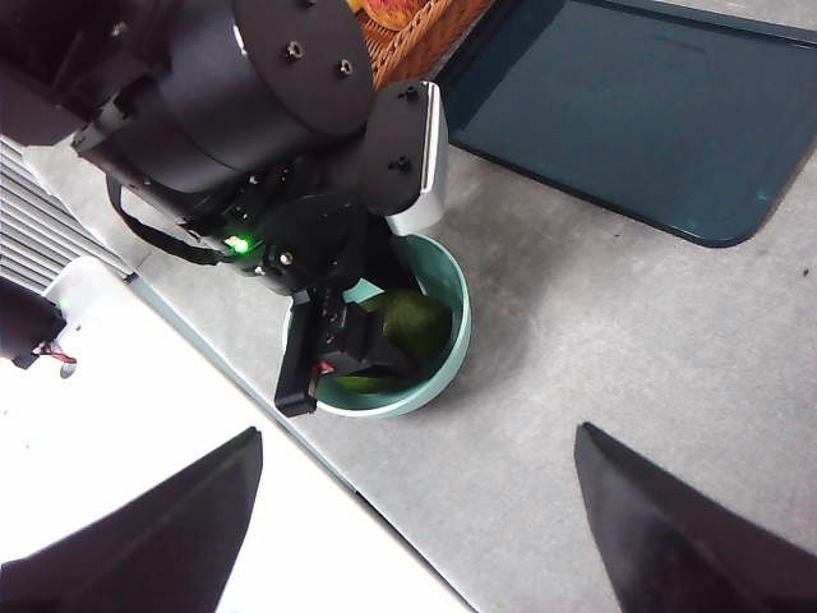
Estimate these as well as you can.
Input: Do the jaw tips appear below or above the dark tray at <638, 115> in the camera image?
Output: Below
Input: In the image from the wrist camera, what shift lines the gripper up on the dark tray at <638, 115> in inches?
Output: Right: 5.9 inches and up: 2.0 inches
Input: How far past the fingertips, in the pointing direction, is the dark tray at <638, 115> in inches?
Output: ~12.1 inches
